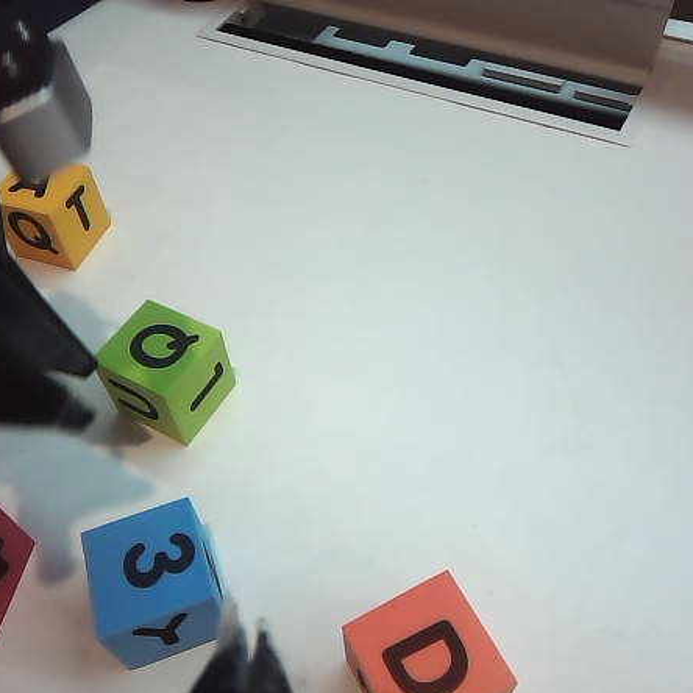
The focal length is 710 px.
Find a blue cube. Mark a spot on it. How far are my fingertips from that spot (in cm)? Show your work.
Where the fingertips would meet: pixel (248, 648), depth ~ 9.6 cm
Blue cube: pixel (155, 584), depth ~ 30.4 cm
Ahead = object depth - fingertip depth = 30.4 - 9.6 = 20.8 cm
Right of the fingertips ~ -5.9 cm
Down from the fingertips ~ 5.4 cm
Straight-line distance = sqrt(ahead**2 + right**2 + down**2) = sqrt(20.8**2 + (-5.9)**2 + 5.4**2) = 22.3 cm
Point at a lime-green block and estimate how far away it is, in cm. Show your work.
Pixel: (166, 370)
Edges: (117, 332), (217, 406)
Apparent size = sqrt((217 - 117)**2 + (406 - 332)**2) = 124 px
Actual size ~ 7.0 cm
Depth = focal length * actual size / apparent size = 710 * 7.0 / 124 = 40.1 cm
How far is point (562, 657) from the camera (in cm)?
32.2
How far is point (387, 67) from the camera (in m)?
0.61
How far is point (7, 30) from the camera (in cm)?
65.0
